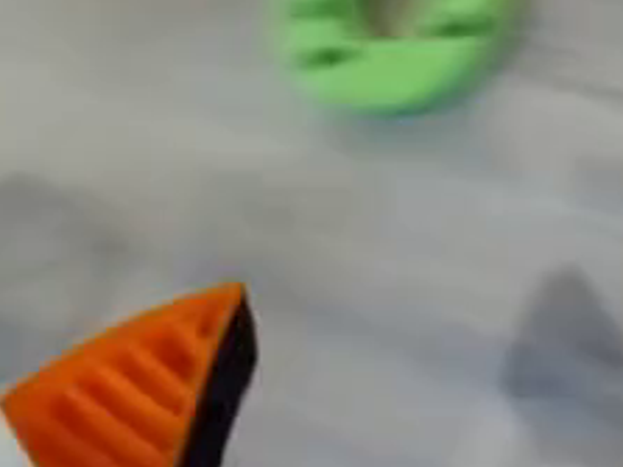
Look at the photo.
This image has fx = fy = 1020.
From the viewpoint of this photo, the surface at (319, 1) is 394 mm away.
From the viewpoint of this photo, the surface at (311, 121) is 415 mm away.
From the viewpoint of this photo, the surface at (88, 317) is 455 mm away.
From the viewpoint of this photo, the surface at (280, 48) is 422 mm away.
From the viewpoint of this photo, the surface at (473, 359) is 385 mm away.
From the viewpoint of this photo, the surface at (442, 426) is 390 mm away.
